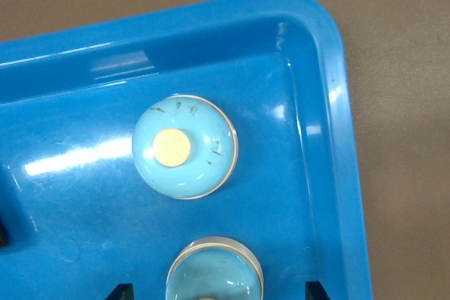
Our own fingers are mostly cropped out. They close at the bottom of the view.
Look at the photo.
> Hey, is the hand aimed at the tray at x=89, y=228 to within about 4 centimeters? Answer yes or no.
No.
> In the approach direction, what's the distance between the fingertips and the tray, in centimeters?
Around 4.3 centimeters forward.
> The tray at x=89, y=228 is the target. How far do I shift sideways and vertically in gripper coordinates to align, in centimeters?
It's 9.4 centimeters left and 2.2 centimeters up.
